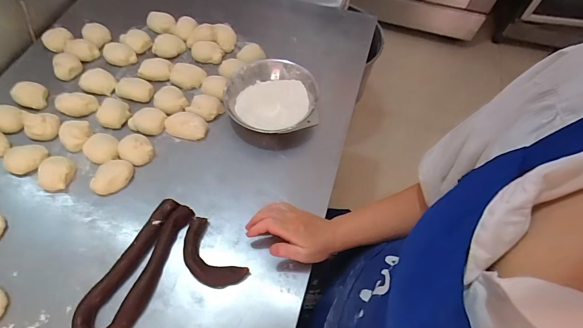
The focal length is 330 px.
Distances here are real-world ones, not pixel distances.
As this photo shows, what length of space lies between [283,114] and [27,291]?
1.758 ft

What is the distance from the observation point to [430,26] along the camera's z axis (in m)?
2.078

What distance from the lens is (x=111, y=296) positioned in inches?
19.17

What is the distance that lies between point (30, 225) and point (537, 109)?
720 mm

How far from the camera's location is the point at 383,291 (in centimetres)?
38.7

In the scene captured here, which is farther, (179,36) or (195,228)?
(179,36)

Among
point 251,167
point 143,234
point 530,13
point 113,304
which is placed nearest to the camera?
point 113,304

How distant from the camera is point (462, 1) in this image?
2.040 meters

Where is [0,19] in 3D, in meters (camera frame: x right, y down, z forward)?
(-0.670, -0.332, 0.728)

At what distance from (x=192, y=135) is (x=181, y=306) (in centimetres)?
32.2

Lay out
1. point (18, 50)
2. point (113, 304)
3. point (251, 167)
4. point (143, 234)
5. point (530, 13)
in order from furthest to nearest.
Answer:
point (530, 13)
point (18, 50)
point (251, 167)
point (143, 234)
point (113, 304)

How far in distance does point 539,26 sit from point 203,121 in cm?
216.1

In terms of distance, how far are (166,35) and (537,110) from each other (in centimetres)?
74.7

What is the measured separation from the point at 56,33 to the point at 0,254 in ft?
1.715

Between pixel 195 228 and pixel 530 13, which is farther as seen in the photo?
pixel 530 13

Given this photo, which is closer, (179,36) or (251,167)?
(251,167)

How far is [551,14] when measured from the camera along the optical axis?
6.204 ft

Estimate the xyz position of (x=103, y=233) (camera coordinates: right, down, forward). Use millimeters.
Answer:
(-327, 120, 553)

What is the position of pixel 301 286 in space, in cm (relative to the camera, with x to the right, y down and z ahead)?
(1.5, 19.8, 53.1)

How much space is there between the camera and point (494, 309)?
0.656 feet

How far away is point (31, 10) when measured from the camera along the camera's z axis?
77.6 cm

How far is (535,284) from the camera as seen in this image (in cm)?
17.2

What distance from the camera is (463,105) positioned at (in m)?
2.168
